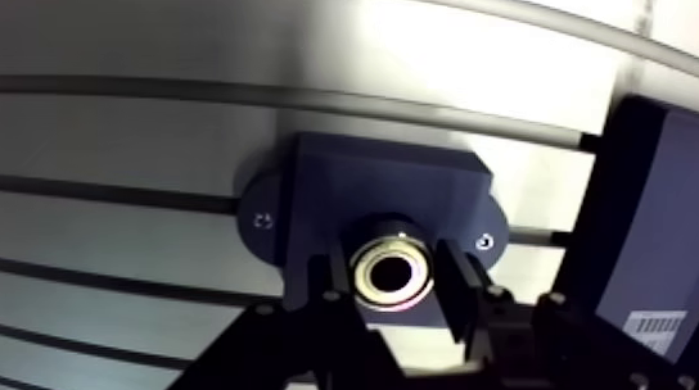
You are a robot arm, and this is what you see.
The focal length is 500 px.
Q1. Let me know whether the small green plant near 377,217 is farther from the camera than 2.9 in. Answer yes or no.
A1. Small green plant not visible

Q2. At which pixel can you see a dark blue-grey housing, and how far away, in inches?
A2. 406,186, 7 in

